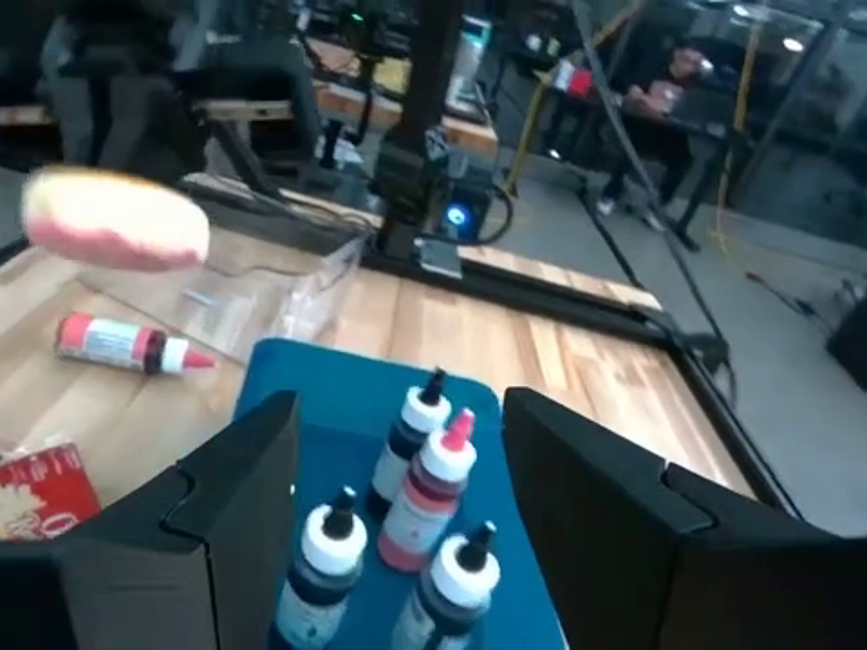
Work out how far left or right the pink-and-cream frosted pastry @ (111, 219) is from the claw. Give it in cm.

Left: 10.7 cm.

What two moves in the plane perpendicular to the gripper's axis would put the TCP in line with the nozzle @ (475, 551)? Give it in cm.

Right: 4.1 cm, down: 13.2 cm.

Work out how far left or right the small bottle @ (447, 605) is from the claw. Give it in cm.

Right: 2.9 cm.

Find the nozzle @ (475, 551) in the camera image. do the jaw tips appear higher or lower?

Higher.

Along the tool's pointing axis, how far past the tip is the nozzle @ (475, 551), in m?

0.111 m.

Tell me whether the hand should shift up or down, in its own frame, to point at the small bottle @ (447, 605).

Down.

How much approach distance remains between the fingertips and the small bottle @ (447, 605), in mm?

105 mm.

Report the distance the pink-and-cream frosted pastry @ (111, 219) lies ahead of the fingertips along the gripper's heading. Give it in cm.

13.0 cm.

